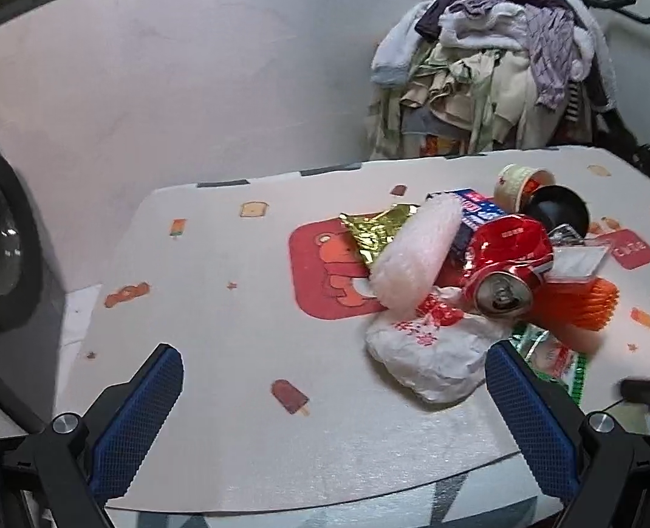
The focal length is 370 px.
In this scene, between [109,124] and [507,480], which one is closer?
[507,480]

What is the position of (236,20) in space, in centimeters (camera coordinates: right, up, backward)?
(-27.4, 72.8, -93.2)

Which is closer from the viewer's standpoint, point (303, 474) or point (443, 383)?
point (303, 474)

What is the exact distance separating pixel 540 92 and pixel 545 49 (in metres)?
0.132

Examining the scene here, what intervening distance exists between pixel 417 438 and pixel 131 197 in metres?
1.169

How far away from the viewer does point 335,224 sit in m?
0.497

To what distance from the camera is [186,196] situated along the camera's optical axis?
58.8cm

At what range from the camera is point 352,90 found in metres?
1.204

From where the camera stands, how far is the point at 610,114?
980mm

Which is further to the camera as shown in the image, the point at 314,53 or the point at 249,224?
the point at 314,53

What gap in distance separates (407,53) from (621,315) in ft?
3.255

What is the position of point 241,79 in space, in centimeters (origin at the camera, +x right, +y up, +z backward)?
(-26.5, 57.1, -104.9)

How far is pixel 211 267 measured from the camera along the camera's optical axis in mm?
442

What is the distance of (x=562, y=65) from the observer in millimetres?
739

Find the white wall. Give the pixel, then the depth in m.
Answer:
(211, 64), 0.985 m

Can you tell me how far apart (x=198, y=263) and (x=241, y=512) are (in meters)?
0.304

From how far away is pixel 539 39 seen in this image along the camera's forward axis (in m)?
0.738

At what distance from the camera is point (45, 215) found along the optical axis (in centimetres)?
100.4
